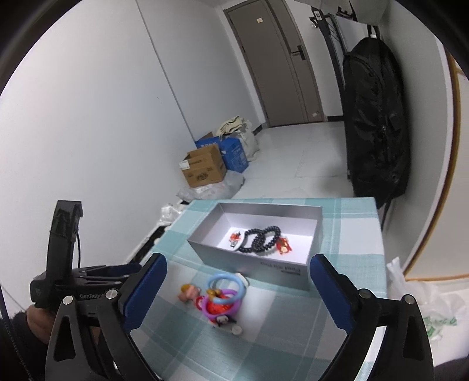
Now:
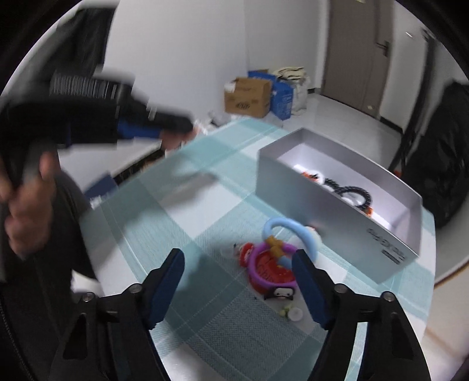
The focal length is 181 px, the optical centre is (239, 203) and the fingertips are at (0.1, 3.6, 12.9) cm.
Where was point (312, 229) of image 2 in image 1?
[239, 274]
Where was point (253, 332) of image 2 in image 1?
[217, 348]
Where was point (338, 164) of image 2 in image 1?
[254, 216]
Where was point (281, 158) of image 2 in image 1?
[208, 235]
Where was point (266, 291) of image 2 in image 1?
[215, 321]
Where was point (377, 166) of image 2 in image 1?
[281, 206]
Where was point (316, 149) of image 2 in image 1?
[235, 213]
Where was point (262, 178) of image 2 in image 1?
[201, 254]
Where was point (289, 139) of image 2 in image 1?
[211, 217]
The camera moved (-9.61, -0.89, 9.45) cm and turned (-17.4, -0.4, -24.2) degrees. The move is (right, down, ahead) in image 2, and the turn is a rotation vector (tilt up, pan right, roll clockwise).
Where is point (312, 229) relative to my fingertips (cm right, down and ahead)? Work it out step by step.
Match in image 1: (239, 274)
Lens distortion: too large to triangulate
Depth by eye ≈ 16.8 cm
Right of the camera ≈ 7.3 cm
Down from the camera ≈ 2.6 cm
From the fingertips = (right, down, depth) - fingertips = (7.3, 2.6, 16.8) - (0.1, 3.6, 12.9) = (7.2, -1.0, 3.9) cm
Between the fingers? no
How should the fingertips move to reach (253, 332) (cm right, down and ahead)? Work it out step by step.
Match in image 1: (217, 348)
Lens distortion: too large to triangulate
Depth by eye ≈ 11.8 cm
Right of the camera ≈ 1.1 cm
Down from the camera ≈ 10.4 cm
From the fingertips = (right, down, depth) - fingertips = (1.1, 10.4, 11.8) - (0.1, 3.6, 12.9) = (1.0, 6.8, -1.1) cm
Between the fingers? no
